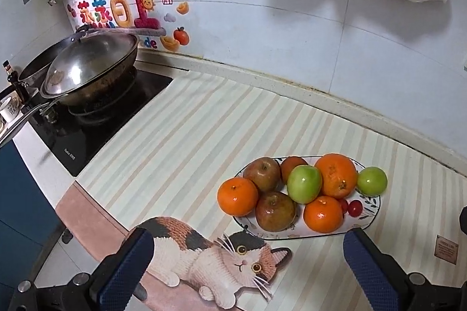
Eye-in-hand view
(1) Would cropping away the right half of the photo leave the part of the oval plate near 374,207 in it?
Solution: no
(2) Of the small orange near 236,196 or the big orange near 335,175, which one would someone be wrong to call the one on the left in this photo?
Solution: the big orange
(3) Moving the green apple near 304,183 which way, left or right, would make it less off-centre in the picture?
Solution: left
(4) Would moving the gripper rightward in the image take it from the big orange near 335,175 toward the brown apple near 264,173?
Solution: no
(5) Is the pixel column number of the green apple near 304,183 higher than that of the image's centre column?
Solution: yes
